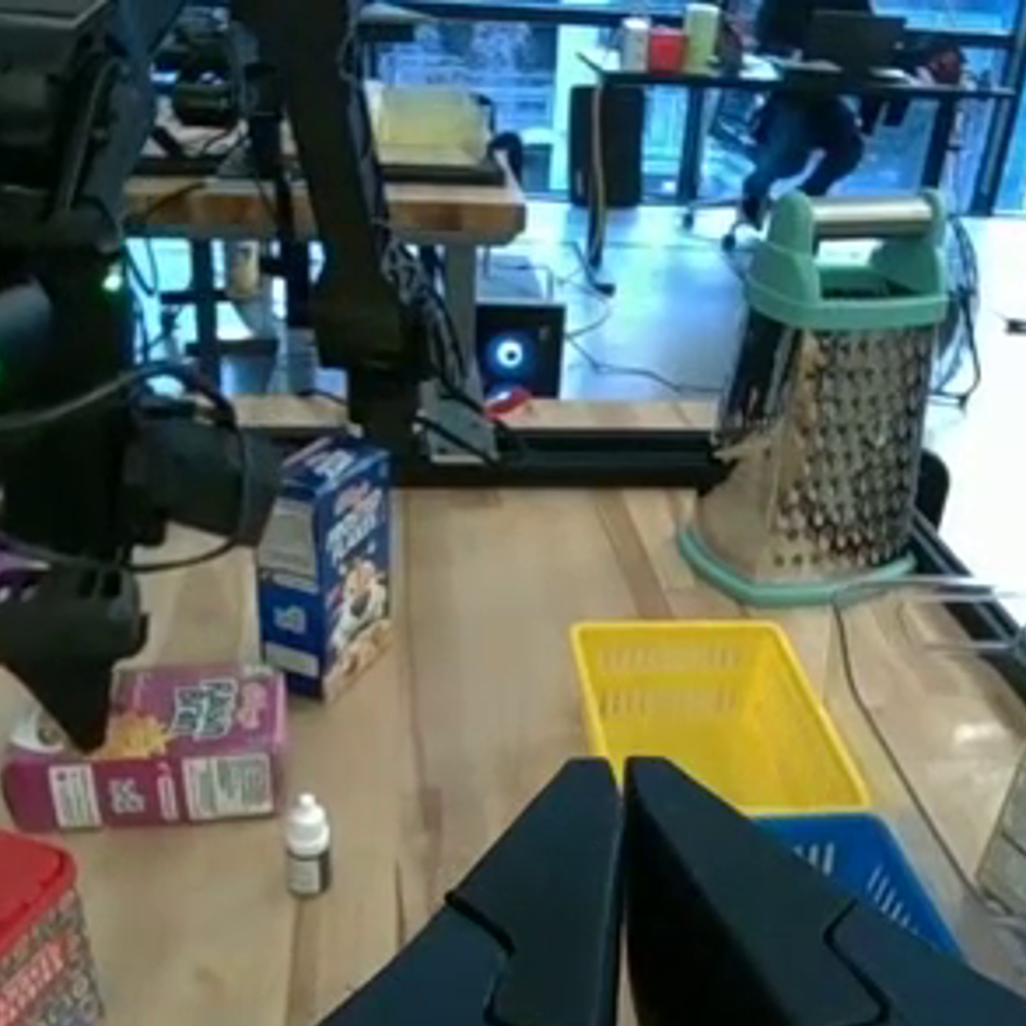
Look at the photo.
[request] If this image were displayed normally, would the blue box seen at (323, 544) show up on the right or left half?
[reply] Left
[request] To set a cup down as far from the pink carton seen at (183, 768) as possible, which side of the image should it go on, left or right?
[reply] Right
